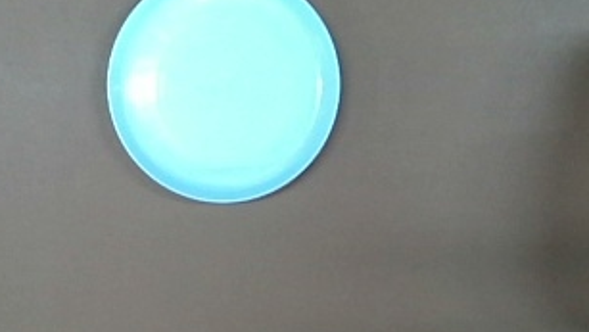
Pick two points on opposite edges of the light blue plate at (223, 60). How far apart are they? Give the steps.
True span ≈ 18.4 cm
Edge pixels: (108, 85), (338, 85)
Span in pixels = 338 − 108 = 230 px
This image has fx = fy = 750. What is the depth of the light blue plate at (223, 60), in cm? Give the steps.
Depth = focal length × true span / span in pixels = 750 × 18.4 / 230 = 60.0 cm
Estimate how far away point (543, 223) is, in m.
0.62
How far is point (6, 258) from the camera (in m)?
0.63
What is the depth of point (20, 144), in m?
0.62
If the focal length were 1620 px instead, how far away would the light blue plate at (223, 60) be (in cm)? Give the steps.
Depth = focal length × true span / span in pixels = 1620 × 18.4 / 230 = 129.6 cm
